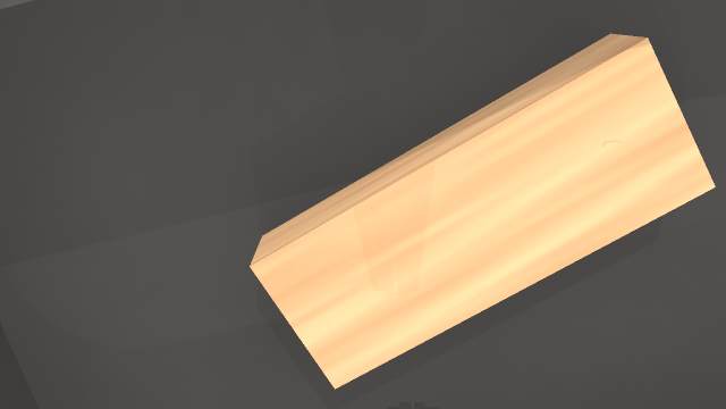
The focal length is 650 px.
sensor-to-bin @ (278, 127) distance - 5.6 inches.
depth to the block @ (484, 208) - 5.1 inches.
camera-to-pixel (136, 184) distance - 5.7 inches.
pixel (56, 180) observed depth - 5.7 inches.
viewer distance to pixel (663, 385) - 6.3 inches.
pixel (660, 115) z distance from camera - 4.9 inches.
